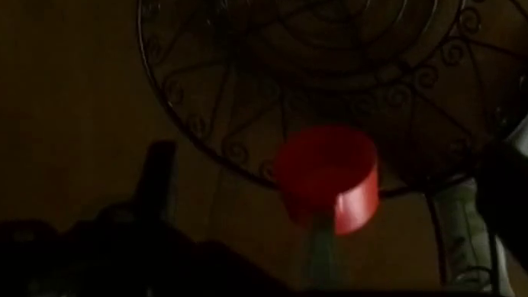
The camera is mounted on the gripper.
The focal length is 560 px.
Query: The red cup less wide than 3.4 cm?
Result: Nope.
Query: Camera-to-red cup range in centimetres?
Result: ~28.5 cm.
